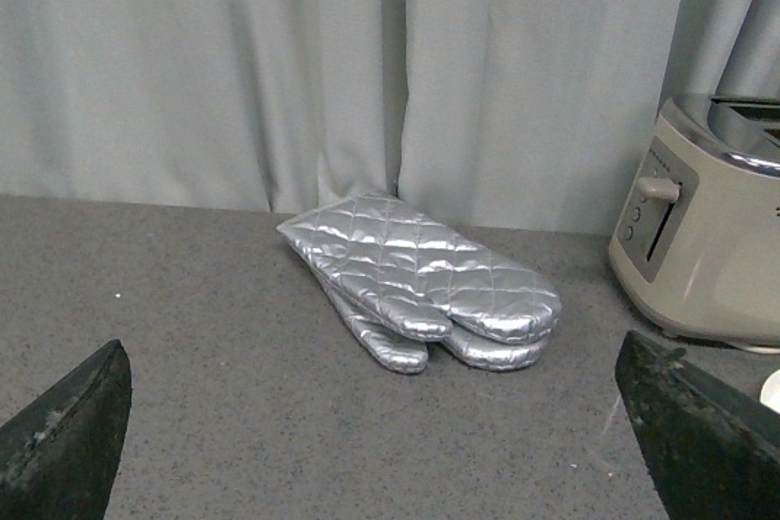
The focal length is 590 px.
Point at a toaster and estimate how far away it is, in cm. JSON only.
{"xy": [694, 251], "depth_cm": 48.5}
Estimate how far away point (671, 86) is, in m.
0.598
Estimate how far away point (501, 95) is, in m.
0.609
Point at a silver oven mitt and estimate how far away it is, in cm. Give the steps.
Position in the image: (411, 275)
Edge pixels: (298, 216), (536, 341)
Apparent span = sqrt((536 - 298)^2 + (341 - 216)^2) = 269 px
True span: about 27.0 cm
Distance = focal length * true span / apparent span = 590 * 27.0 / 269 = 59.2 cm
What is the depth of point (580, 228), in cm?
68.1
